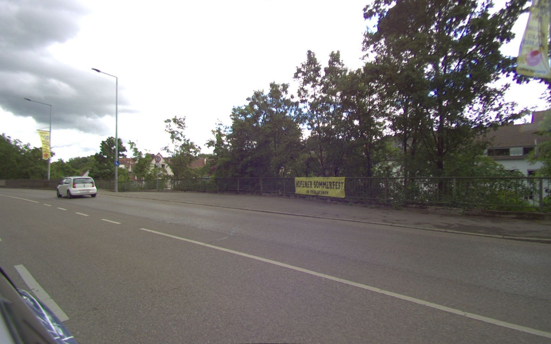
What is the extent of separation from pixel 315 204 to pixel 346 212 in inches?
128

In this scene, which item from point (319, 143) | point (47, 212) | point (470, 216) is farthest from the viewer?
point (319, 143)

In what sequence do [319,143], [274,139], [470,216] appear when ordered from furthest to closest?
1. [274,139]
2. [319,143]
3. [470,216]

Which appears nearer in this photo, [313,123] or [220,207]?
[220,207]

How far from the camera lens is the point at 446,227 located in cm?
729

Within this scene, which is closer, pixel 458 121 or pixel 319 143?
pixel 458 121

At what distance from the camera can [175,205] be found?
14.5m

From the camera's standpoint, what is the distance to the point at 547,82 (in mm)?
9945

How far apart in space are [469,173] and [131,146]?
122ft

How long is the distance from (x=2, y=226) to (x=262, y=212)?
847cm

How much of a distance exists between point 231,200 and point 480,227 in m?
12.0

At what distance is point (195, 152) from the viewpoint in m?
30.4

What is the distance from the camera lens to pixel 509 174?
30.9ft

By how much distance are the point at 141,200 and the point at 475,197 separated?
1684 cm

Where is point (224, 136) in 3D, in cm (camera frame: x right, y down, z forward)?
(-379, -275, 2314)

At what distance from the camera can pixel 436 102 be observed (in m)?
9.52

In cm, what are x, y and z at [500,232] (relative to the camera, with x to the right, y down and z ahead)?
(532, 138, 664)

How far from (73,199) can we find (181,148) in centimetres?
1466

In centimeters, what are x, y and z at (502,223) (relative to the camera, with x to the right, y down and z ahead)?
(634, 139, 786)

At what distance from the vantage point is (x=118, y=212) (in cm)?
1206

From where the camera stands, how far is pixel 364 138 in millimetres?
16280

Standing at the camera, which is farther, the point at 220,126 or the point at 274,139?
the point at 220,126

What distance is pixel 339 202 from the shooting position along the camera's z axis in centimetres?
1313
